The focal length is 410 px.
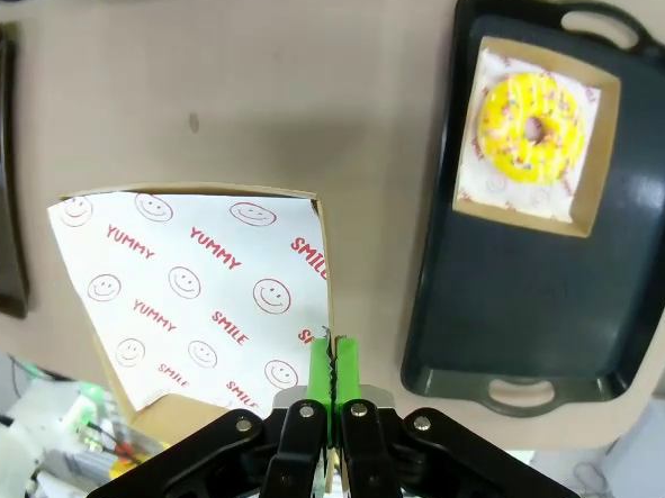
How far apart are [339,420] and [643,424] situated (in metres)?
1.995

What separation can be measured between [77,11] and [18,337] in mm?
466

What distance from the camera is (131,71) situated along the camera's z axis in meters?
0.338

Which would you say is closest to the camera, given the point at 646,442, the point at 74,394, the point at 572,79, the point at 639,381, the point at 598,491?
the point at 572,79

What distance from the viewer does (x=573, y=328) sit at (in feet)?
1.245

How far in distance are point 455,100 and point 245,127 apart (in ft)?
0.593

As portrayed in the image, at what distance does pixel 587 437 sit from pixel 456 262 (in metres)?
0.338

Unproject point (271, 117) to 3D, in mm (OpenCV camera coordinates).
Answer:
(-53, -115, 342)

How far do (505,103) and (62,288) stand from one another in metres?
0.522

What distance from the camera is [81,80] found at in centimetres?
34.4

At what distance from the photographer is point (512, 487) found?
70 millimetres

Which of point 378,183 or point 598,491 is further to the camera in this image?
point 598,491

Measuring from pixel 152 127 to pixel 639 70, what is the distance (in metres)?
0.475

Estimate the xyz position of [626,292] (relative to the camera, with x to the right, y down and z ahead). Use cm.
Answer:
(31.7, 4.6, 35.9)

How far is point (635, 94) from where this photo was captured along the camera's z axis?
29.4 cm

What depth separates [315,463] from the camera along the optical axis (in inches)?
3.25

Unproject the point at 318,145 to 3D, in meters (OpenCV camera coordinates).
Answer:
(-0.012, -0.090, 0.346)

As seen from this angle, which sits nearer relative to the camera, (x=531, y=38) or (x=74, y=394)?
(x=531, y=38)

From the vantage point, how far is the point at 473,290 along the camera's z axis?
37.4cm

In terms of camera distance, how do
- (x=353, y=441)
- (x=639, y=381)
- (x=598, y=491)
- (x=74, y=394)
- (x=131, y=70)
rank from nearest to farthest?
(x=353, y=441), (x=131, y=70), (x=639, y=381), (x=74, y=394), (x=598, y=491)

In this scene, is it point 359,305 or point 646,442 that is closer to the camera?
point 359,305

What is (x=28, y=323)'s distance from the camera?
18.31 inches

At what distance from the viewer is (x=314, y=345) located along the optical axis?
0.441ft
